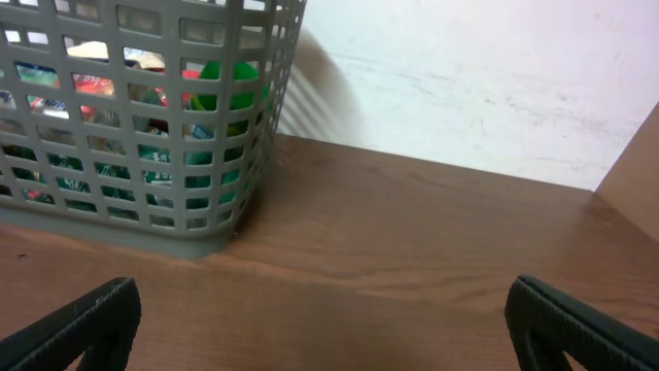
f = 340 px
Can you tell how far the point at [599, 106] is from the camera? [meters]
0.575 m
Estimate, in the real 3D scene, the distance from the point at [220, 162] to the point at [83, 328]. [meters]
0.199 m
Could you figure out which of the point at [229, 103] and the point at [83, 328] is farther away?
The point at [229, 103]
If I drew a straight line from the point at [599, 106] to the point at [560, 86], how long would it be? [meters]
0.087 m
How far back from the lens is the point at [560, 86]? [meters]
0.559 m
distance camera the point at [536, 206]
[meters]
0.558 m
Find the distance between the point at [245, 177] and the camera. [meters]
0.308 m
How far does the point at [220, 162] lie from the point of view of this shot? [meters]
0.262 m
